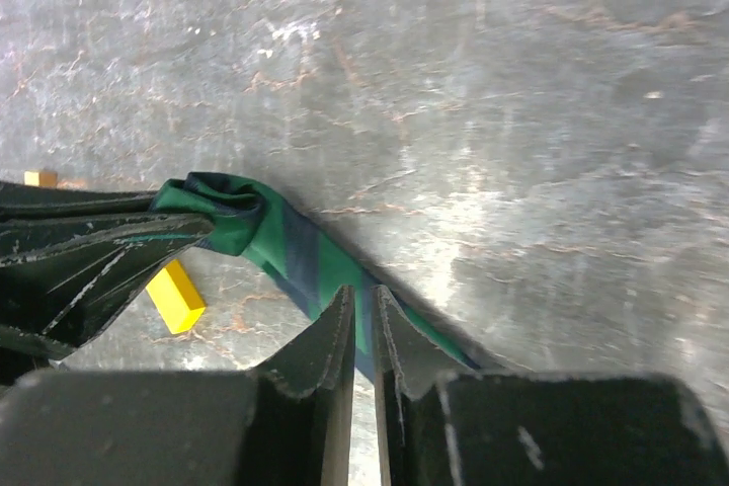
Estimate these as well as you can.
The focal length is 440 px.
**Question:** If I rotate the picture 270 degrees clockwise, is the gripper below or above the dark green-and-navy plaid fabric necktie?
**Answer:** Above.

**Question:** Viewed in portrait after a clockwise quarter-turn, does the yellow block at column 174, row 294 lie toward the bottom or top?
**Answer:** Top.

